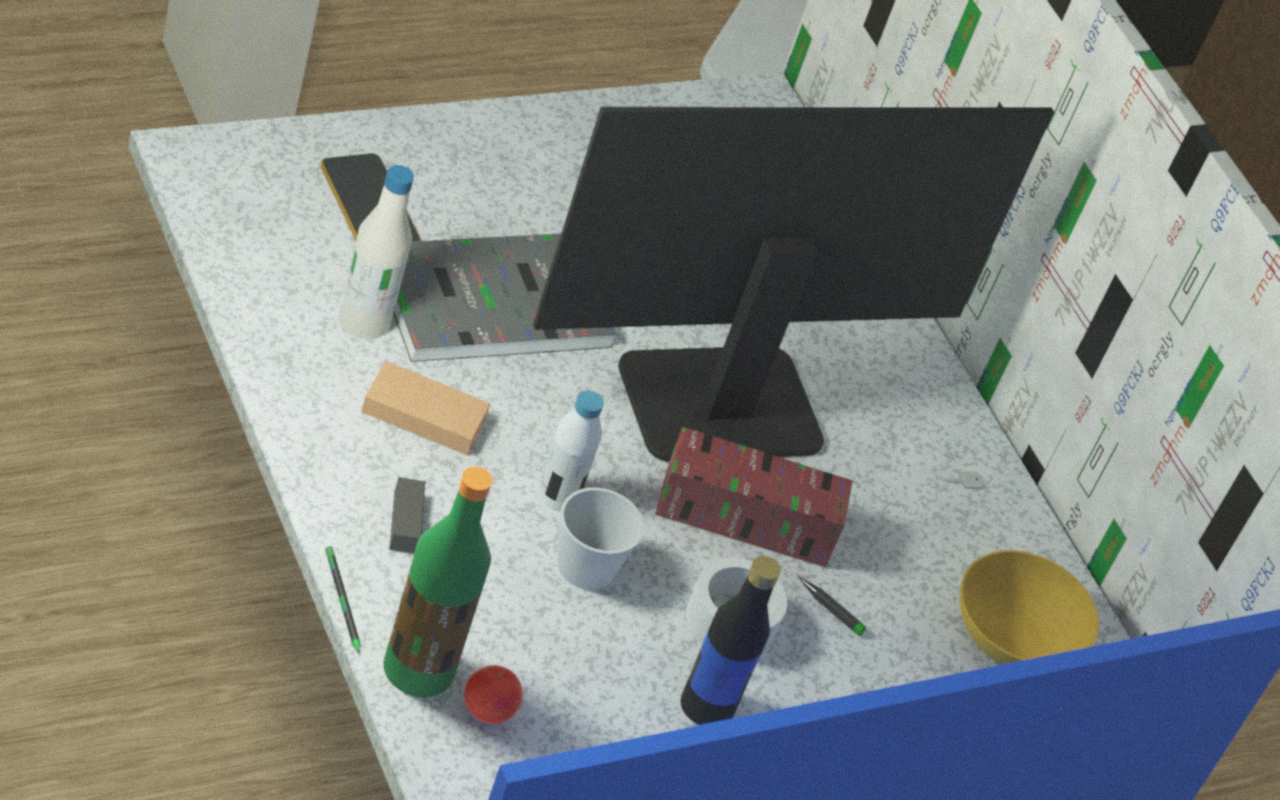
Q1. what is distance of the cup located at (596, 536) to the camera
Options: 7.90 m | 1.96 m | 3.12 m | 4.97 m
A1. 3.12 m

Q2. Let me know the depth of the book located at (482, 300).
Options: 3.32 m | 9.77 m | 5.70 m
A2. 3.32 m

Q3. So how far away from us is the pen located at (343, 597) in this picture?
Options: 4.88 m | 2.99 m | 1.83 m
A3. 2.99 m

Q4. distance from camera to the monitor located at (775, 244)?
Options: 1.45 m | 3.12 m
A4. 3.12 m

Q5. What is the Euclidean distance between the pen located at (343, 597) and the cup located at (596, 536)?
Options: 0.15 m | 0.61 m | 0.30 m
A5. 0.30 m

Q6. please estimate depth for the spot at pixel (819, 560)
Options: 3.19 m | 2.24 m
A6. 3.19 m

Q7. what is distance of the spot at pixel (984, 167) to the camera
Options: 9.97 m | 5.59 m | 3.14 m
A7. 3.14 m

